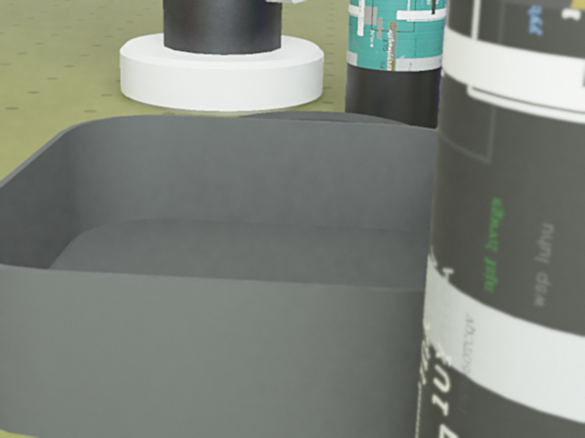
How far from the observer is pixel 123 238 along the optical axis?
0.446 metres

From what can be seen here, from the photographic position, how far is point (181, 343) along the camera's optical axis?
11.14 inches

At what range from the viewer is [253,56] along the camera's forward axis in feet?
2.295

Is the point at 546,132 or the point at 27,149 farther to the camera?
the point at 27,149

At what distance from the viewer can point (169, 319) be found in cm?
28.1

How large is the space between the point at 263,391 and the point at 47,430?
2.49 inches

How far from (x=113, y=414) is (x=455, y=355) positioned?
0.374 ft

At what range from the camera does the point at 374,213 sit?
465mm

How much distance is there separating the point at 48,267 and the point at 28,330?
0.128 meters

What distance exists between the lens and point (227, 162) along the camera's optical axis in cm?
46.3

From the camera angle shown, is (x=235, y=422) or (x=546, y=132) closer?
(x=546, y=132)

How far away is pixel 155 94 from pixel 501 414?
51.2 cm

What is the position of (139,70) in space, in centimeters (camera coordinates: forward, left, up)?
(69.5, 10.2, 9.9)

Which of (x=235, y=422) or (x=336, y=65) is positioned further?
(x=336, y=65)

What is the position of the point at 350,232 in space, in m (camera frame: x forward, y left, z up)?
(0.462, -0.026, -0.006)

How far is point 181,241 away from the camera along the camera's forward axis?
445 millimetres

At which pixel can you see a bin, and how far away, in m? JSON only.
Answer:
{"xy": [216, 328], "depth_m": 0.281}

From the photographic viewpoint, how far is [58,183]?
16.47 inches
